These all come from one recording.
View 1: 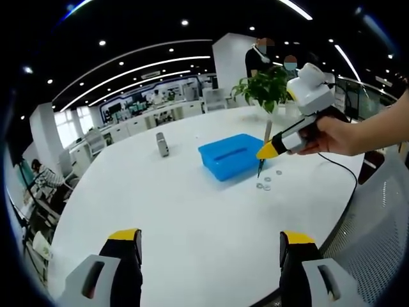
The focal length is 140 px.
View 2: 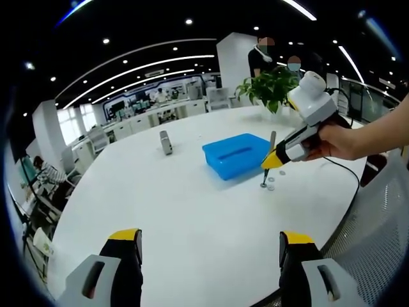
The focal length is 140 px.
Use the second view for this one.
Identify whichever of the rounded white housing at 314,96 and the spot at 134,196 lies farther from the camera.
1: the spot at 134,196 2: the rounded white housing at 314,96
1: the spot at 134,196
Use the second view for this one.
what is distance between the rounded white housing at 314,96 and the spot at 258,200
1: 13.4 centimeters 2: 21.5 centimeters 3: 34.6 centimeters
2: 21.5 centimeters
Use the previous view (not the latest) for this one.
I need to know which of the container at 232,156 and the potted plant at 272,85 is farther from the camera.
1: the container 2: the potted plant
2: the potted plant
